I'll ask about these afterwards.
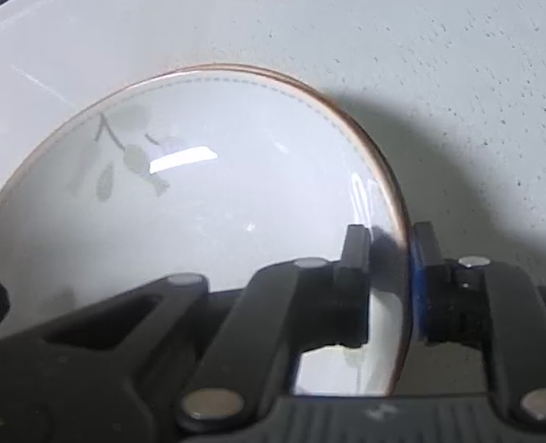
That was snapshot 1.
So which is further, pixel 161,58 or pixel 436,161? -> pixel 161,58
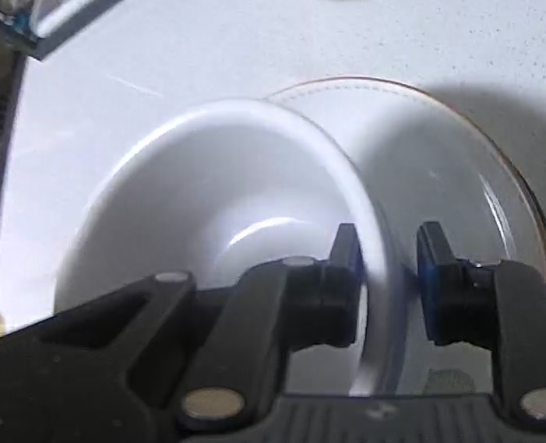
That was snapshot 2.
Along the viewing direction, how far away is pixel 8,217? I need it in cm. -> approx. 46.6 centimeters
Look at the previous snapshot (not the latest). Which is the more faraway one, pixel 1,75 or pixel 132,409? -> pixel 1,75
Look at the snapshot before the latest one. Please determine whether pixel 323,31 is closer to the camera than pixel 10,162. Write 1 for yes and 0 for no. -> 1
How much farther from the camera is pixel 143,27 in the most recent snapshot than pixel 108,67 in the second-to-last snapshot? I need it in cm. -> 8.6 centimeters
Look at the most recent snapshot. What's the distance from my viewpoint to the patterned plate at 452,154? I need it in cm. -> approx. 19.5 centimeters
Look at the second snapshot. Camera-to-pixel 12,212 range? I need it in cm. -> approx. 46.4 centimeters
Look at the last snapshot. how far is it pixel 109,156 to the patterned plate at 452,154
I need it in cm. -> approx. 27.0 centimeters
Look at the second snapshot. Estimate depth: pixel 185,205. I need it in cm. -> approx. 18.3 centimeters
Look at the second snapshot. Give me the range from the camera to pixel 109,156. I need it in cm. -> approx. 39.6 centimeters
